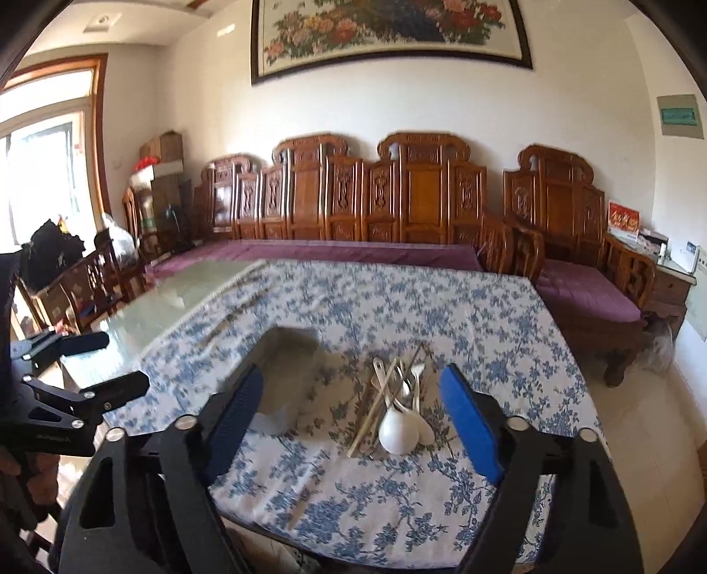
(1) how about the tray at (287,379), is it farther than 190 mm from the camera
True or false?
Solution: true
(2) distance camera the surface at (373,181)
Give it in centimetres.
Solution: Somewhere near 145.5 cm.
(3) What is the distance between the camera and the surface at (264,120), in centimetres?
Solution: It's 151.1 cm away.
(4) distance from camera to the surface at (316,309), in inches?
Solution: Depth: 26.9 in.
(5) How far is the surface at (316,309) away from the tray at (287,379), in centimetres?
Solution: I'd say 25.1 cm.
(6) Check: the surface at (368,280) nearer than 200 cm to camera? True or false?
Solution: true
